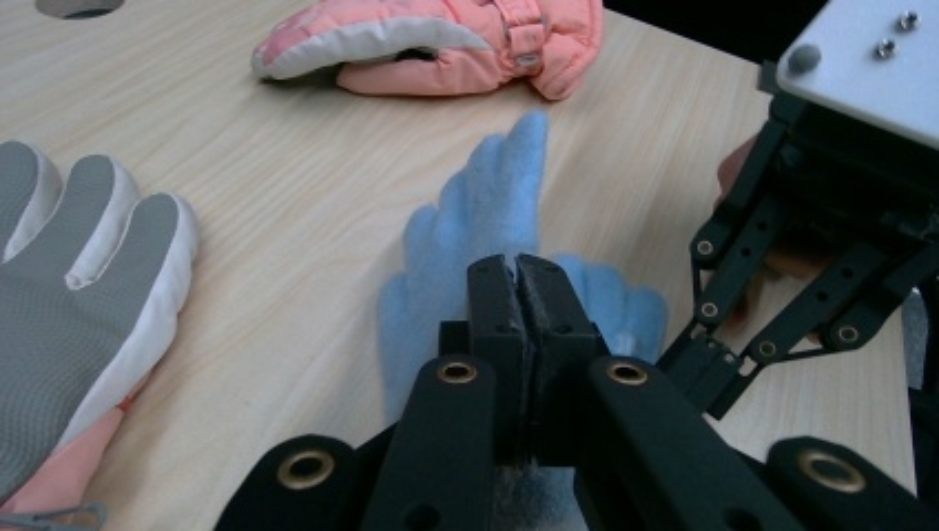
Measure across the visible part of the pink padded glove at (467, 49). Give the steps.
Real size ≈ 19.4 cm
Opposite edges: (255, 49), (596, 49)
Size in pixels = 596 - 255 = 341 px
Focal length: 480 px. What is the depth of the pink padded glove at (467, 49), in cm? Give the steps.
Distance = focal length × real size / size in pixels = 480 × 19.4 / 341 = 27.3 cm
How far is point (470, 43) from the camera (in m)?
0.27
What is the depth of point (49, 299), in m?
0.16
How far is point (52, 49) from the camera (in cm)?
27.9
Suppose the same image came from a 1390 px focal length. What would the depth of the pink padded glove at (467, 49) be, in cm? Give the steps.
Distance = focal length × real size / size in pixels = 1390 × 19.4 / 341 = 79.1 cm
